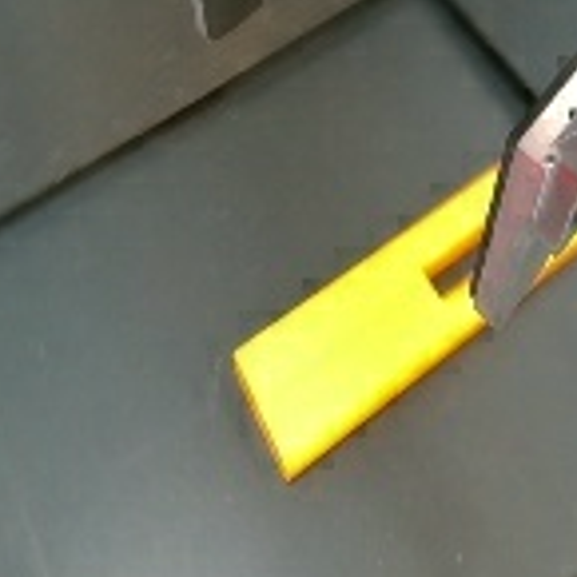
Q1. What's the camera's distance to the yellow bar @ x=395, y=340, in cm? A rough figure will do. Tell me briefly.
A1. Close to 23 centimeters.

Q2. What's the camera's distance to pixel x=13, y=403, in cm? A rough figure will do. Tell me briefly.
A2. Close to 24 centimeters.

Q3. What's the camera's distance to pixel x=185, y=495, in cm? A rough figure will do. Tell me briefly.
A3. Close to 22 centimeters.

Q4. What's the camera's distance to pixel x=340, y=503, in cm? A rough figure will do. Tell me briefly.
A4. Close to 22 centimeters.

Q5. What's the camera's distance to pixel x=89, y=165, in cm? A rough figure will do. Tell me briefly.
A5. Close to 28 centimeters.

